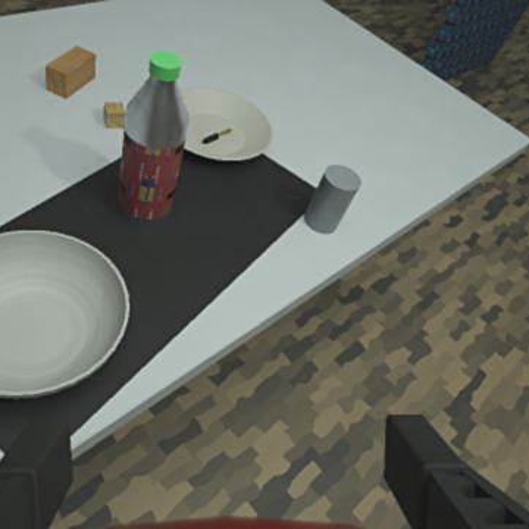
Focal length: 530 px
How far are you from the bowl at column 22, row 313? Measure from the fingertips. I need it in centimetres.

43.2cm

How far are you from the bottle? Measure from the fingertips. I need it in centimetres.

44.2cm

How far are you from pixel column 44, row 351? Measure from the fingertips. I need it in centimetres.

40.3cm

How far are you from pixel column 41, row 326? Measure from the fingertips. I need it in centimetres.

41.9cm

